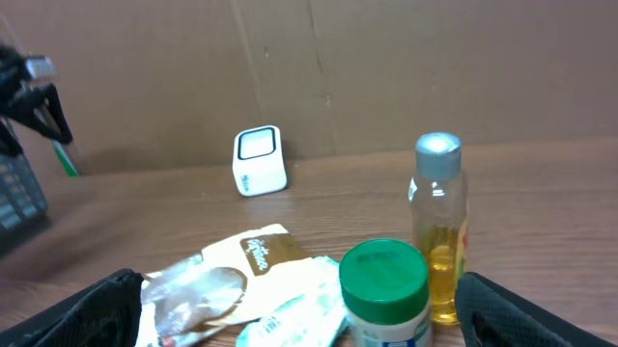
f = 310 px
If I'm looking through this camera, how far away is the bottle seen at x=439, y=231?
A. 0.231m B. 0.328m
A.
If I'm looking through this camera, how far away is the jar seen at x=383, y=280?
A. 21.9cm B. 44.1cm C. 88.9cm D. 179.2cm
A.
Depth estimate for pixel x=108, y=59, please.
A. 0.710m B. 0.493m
A.
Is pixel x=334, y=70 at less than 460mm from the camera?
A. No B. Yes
A.
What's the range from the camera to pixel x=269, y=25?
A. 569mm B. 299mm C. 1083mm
A.
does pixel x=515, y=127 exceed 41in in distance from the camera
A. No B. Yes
A.
